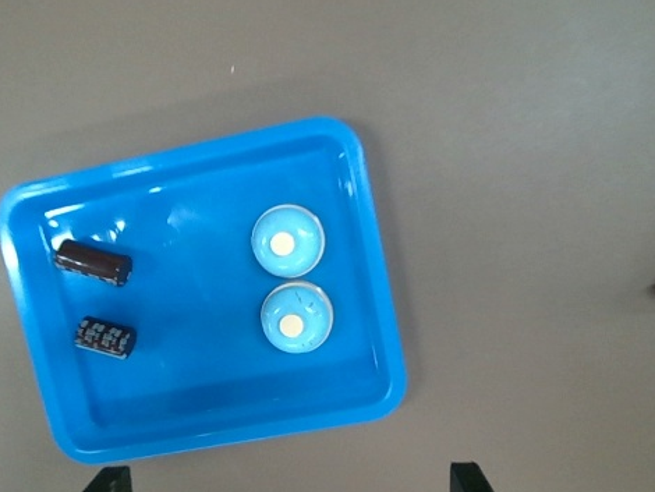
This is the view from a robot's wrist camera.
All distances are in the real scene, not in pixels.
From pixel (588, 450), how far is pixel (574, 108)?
30.5 cm
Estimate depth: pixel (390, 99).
47.0 cm
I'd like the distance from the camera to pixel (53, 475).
52.4 cm
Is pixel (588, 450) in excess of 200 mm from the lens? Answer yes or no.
Yes
